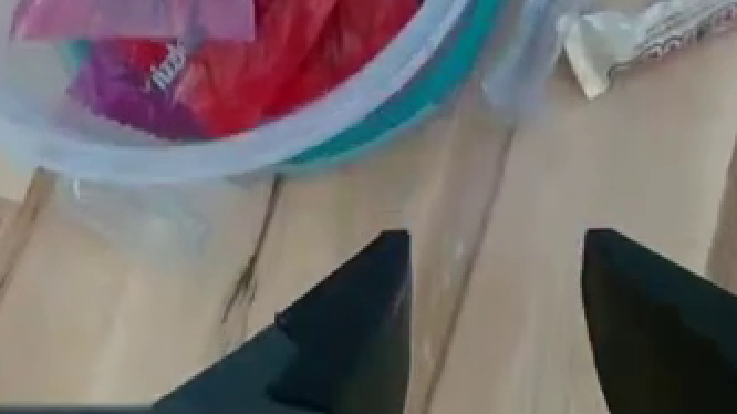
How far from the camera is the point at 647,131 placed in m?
0.241

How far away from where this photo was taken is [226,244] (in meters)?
0.252

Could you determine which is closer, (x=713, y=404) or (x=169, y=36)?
(x=713, y=404)

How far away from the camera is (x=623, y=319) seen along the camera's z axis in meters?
0.088

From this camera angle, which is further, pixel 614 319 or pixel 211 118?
pixel 211 118

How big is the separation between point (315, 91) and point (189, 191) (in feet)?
0.265

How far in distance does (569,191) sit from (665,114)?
0.145 feet

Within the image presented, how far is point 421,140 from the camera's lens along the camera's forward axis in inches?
9.84

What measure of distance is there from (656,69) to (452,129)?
0.250 ft

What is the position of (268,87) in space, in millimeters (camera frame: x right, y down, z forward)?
(-26, -32, 194)

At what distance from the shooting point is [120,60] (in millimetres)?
204

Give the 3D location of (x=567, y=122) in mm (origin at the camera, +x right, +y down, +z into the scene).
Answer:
(70, -30, 245)

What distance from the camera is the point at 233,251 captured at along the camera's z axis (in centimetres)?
25.1

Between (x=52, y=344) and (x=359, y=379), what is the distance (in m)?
0.213

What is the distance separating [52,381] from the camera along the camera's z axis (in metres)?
0.251

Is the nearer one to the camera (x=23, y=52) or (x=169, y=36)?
(x=169, y=36)

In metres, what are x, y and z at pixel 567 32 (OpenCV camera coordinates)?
(0.071, -0.063, 0.247)

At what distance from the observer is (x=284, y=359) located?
6.8cm

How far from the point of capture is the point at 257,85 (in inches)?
7.60

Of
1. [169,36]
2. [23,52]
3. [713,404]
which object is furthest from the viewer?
[23,52]

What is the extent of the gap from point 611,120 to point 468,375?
0.327 ft

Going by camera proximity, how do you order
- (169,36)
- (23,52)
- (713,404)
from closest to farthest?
(713,404) → (169,36) → (23,52)

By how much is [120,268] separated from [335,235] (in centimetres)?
7.4
